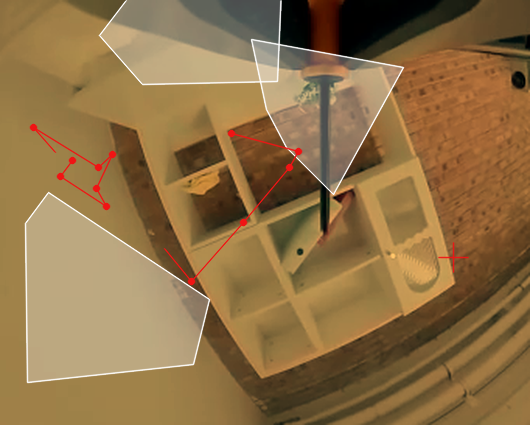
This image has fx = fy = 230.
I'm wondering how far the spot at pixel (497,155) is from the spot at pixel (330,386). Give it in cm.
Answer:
196.4 cm
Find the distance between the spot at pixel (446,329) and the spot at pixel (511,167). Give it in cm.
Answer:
Close to 128.1 cm.
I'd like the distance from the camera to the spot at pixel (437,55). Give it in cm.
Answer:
98.3 cm.
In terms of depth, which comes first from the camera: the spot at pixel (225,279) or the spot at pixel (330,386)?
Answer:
It's the spot at pixel (225,279).
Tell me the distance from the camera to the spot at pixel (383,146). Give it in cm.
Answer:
It's about 102.0 cm away.
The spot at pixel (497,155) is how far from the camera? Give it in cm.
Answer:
Around 105.8 cm.
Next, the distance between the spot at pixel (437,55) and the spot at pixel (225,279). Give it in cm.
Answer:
Roughly 175.9 cm.
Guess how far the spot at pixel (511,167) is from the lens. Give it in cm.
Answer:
The spot at pixel (511,167) sits about 106.3 cm away.
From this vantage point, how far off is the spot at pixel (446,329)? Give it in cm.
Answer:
Approximately 128.5 cm.
